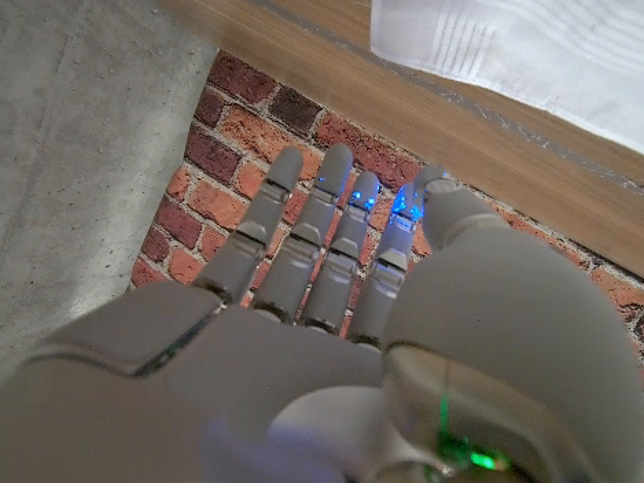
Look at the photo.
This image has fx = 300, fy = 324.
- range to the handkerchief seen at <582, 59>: 14.3cm
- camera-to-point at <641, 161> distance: 19.0cm
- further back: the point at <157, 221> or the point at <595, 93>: the point at <157, 221>
